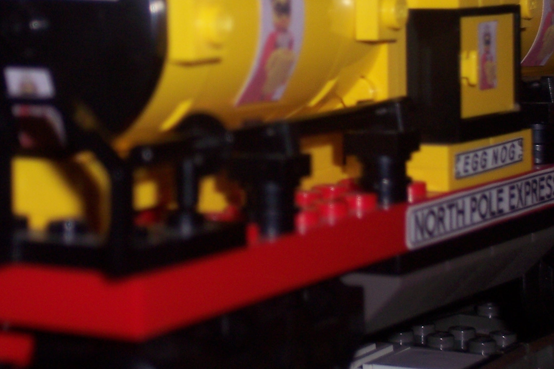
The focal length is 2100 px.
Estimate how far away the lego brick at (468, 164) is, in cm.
31.3
